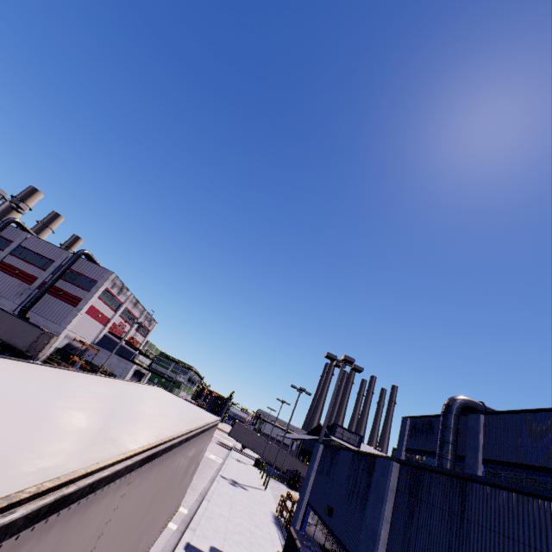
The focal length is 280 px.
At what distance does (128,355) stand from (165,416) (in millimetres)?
61795

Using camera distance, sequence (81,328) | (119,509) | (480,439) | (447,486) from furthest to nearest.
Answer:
(81,328) > (480,439) > (447,486) > (119,509)

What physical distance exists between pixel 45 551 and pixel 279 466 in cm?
5573

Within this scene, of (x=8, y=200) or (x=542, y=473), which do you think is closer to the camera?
(x=542, y=473)

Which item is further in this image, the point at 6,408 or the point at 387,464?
the point at 387,464

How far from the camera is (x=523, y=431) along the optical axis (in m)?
13.0

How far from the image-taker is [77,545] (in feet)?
7.82

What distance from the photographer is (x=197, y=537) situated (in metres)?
10.7

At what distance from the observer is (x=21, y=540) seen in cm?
159

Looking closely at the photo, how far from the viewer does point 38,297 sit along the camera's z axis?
38.7 meters

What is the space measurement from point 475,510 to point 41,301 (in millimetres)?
51646

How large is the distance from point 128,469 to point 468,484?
5.64 meters

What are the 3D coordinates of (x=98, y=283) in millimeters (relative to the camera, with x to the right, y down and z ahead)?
(-27052, 1119, 42125)

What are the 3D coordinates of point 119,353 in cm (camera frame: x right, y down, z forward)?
(-3100, 1529, 5466)

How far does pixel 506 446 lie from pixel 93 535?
1794cm

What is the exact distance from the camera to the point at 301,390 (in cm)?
3050

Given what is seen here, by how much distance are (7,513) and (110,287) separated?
49659 millimetres

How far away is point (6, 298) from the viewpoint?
39.6 metres

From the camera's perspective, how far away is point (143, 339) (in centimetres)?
6184

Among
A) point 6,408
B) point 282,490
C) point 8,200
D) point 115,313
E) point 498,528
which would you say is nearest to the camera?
point 6,408

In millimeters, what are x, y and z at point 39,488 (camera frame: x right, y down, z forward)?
(-1345, 1207, 1567)

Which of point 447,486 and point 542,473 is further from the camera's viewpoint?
point 542,473

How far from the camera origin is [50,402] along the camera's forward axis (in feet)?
10.3
